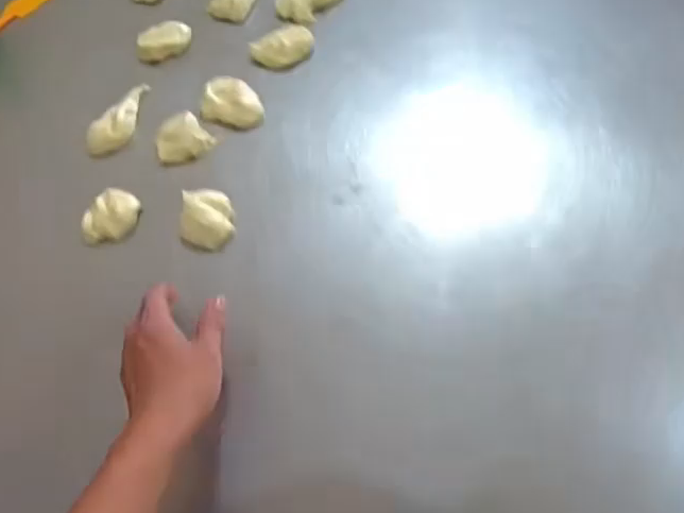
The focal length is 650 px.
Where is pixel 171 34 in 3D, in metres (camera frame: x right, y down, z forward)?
(-0.195, -0.274, 0.732)

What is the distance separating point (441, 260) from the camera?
23.71 inches

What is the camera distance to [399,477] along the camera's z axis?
0.539 metres

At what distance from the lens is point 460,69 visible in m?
0.692

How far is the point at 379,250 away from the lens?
2.005ft

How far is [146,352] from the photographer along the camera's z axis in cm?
47.4

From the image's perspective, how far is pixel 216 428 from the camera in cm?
57.9

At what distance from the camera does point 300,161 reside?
663mm

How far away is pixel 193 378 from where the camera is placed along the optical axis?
0.476 m

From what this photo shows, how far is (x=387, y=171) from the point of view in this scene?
64.7 centimetres
